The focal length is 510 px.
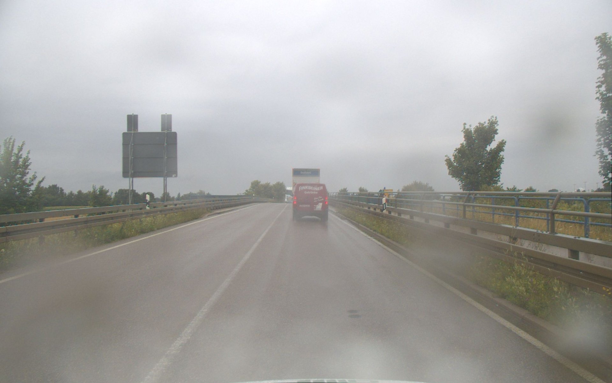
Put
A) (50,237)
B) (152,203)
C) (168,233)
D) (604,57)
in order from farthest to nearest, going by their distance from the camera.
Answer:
(152,203), (168,233), (604,57), (50,237)

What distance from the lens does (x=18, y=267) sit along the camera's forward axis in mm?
9837

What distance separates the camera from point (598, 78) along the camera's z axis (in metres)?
15.6

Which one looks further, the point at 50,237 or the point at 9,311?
the point at 50,237

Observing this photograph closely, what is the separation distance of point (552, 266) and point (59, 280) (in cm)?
772

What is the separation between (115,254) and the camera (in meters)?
12.1

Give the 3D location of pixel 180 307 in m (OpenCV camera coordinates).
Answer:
(-1.69, 1.47, 6.68)

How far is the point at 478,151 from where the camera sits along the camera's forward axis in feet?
112

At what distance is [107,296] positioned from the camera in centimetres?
725

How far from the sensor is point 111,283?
843 cm

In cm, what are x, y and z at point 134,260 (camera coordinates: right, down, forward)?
(-384, 150, 1117)

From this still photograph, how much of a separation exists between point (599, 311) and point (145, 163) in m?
25.9

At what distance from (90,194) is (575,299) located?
33960mm

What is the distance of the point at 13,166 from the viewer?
2679cm

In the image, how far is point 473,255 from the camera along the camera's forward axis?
35.4 feet

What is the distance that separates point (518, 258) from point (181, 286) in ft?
16.8

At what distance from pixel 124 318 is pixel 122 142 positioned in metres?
24.1

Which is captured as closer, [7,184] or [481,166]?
[7,184]

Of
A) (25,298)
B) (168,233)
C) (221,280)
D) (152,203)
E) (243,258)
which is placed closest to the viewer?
(25,298)

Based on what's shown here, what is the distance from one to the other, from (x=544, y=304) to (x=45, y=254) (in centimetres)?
995

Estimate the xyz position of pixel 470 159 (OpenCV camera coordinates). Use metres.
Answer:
(10.88, -1.89, 35.01)

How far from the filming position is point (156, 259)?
1121 centimetres

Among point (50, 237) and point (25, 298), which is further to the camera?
point (50, 237)
